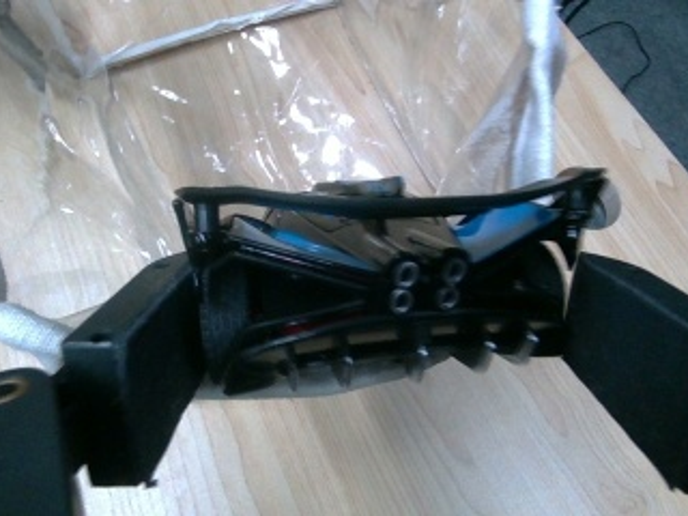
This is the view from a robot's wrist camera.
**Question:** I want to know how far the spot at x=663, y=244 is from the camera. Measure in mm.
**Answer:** about 314mm

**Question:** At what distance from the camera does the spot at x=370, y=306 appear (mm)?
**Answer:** about 86mm

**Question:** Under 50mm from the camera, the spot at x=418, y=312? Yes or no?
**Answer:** no

